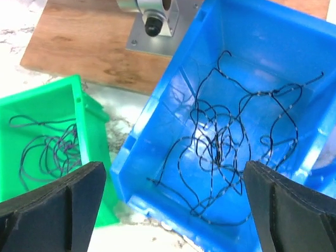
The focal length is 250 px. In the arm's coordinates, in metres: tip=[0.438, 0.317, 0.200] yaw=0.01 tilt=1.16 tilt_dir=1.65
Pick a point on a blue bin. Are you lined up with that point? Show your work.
Blue bin: pixel (334, 64)
Spot straight below the gripper: (201, 188)
Error right in the image ≈ 0.136 m
Error up in the image ≈ 0.103 m
Image right, in the arm's axes = (cos(yaw), sin(yaw)) = (cos(0.01), sin(0.01)) = (1.000, 0.010)
Image up, in the arm's axes = (-sin(yaw), cos(yaw)) = (-0.010, 1.000)
Move = error right * image right + error up * image up = 0.136 * (1.000, 0.010) + 0.103 * (-0.010, 1.000) = (0.135, 0.104) m
Target = tip + move = (0.438, 0.317) + (0.135, 0.104) = (0.573, 0.421) m
Distance to move = sqrt(0.135^2 + 0.104^2) = 0.170 m
Lined up (within 0.02 m)? 0.170 >= 0.02, so no
